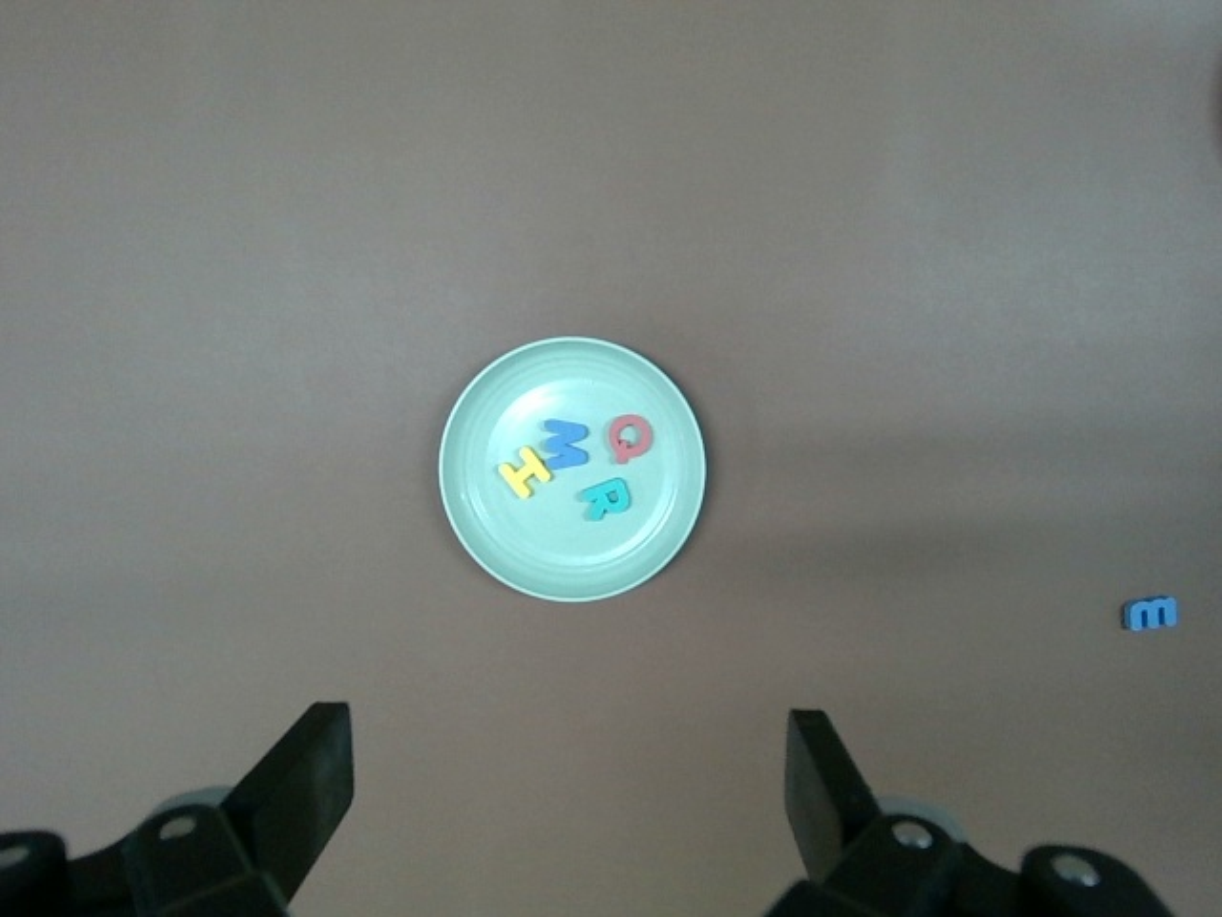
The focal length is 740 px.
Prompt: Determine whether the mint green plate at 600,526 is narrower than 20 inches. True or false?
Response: True.

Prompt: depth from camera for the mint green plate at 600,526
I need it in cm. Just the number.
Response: 57.6

